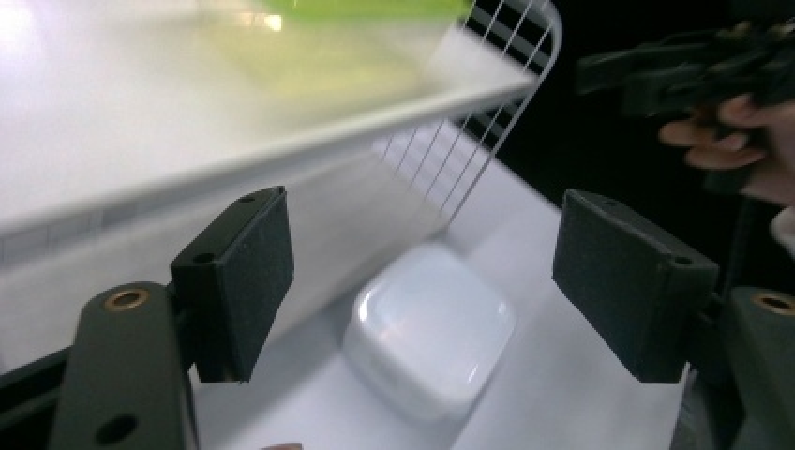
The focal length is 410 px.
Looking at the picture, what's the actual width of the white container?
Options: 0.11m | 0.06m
0.11m
